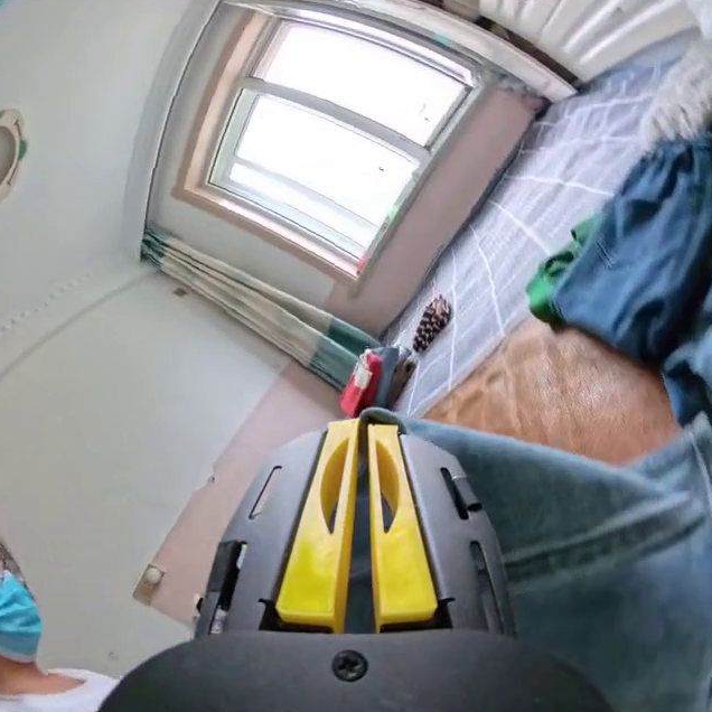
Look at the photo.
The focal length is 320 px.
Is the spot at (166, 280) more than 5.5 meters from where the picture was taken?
no
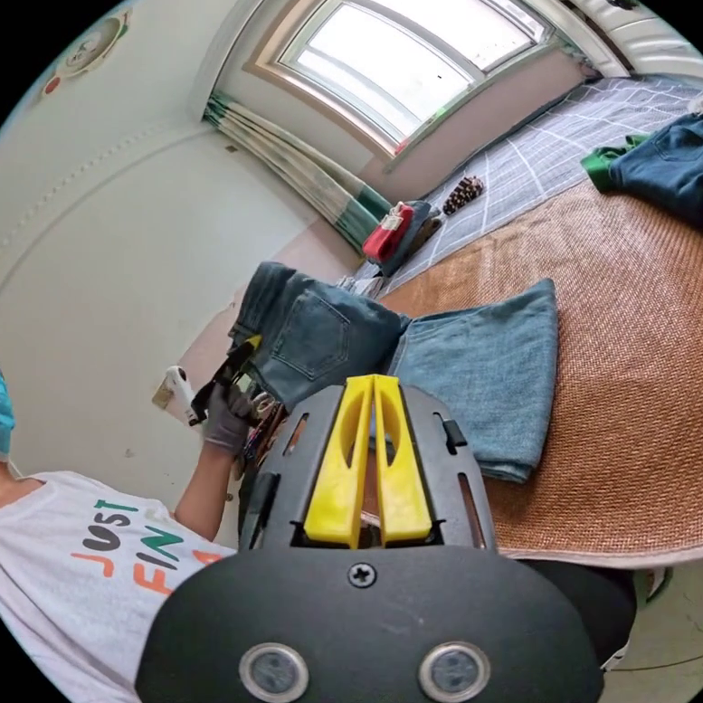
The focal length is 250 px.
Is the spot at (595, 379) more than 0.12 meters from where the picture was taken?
yes
